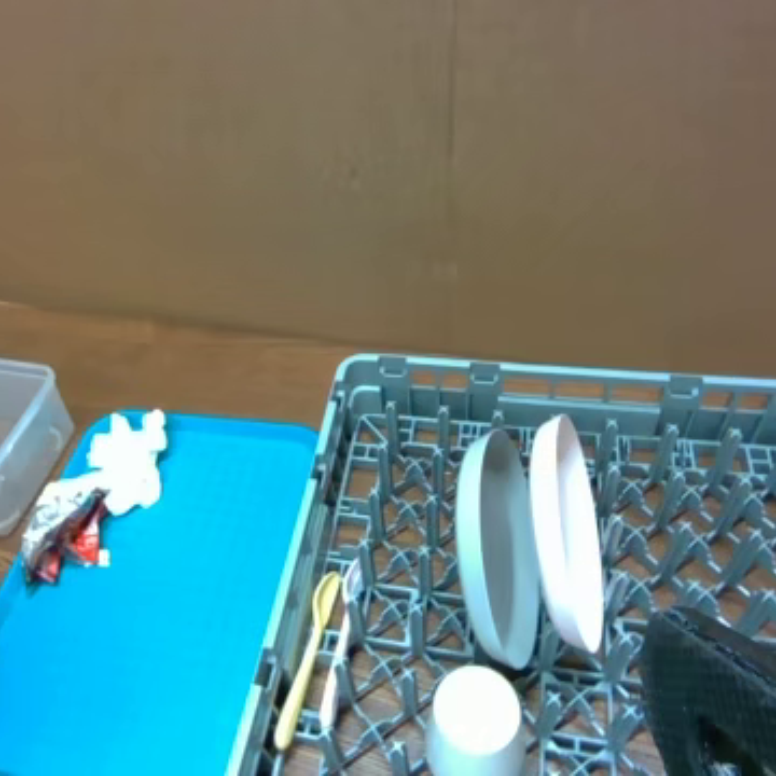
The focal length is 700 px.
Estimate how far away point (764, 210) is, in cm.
61.9
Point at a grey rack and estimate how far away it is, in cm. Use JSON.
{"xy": [761, 531], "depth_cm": 63.6}
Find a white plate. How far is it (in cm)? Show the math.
Pixel: (488, 591)
Edges: (482, 438), (509, 667)
Size in pixels = sqrt((509 - 482)**2 + (667 - 438)**2) = 231 px
Physical size ~ 16.9 cm
Depth = focal length * physical size / size in pixels = 700 * 16.9 / 231 = 51.2 cm
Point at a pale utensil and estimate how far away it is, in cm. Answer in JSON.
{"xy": [326, 591], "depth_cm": 63.3}
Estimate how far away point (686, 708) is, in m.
0.085
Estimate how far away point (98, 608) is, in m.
0.693
